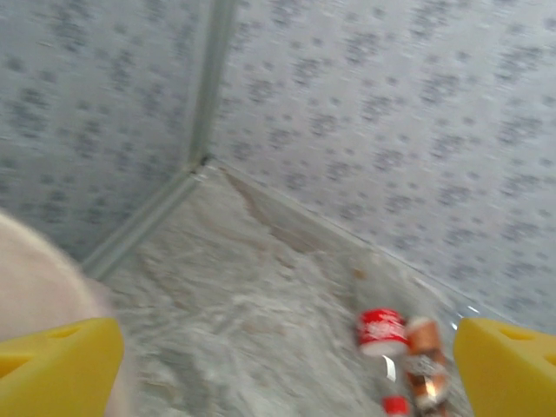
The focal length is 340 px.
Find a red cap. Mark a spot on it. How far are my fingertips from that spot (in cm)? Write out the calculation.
Where the fingertips would meet: at (287, 337), depth ≈ 9.3 cm
Red cap: at (394, 403), depth ≈ 41.9 cm
Ahead = object depth - fingertip depth = 41.9 - 9.3 = 32.6 cm
Right of the fingertips ≈ 13.8 cm
Down from the fingertips ≈ 20.6 cm
Straight-line distance = sqrt(ahead^2 + right^2 + down^2) = sqrt(32.6^2 + 13.8^2 + 20.6^2) = 41.0 cm
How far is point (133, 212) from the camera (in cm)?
55.7
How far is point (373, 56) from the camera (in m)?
0.45
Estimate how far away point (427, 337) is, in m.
0.47
